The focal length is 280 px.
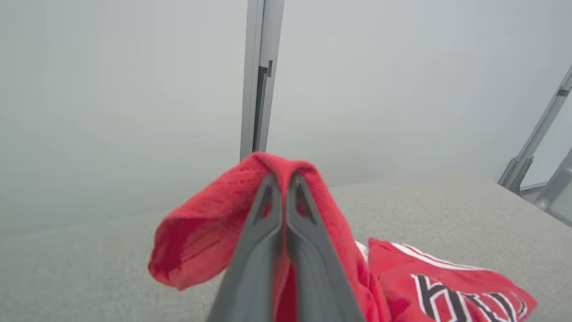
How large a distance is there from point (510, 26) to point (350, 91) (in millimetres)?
477

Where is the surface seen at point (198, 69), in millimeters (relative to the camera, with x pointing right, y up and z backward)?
(-170, 176, -549)

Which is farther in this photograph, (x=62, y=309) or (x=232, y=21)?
(x=232, y=21)

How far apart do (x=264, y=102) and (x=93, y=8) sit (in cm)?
34.0

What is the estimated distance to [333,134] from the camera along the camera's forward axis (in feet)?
2.443

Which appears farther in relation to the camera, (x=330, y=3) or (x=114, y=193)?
(x=114, y=193)

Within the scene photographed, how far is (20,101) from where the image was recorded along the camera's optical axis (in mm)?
479

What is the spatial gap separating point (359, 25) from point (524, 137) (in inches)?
34.15

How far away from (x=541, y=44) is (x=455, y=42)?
34.0 centimetres

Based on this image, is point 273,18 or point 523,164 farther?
point 523,164

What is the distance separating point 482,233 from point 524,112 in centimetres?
85.2

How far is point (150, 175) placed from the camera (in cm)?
62.8

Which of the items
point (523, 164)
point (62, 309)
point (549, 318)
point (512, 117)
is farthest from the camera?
point (523, 164)

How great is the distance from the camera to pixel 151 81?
0.532 m

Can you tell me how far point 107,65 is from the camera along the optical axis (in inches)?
19.47

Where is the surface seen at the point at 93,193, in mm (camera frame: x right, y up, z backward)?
(-412, -70, -604)

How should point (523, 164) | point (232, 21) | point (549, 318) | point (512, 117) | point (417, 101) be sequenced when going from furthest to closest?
point (523, 164) → point (512, 117) → point (417, 101) → point (232, 21) → point (549, 318)

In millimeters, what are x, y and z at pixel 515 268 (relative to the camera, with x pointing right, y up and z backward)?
(262, -123, -311)

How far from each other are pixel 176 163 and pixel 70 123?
8.08 inches

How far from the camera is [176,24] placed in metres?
0.497

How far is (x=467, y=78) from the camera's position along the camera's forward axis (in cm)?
77.7

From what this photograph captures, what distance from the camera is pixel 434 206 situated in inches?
15.35

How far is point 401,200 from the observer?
0.396 metres
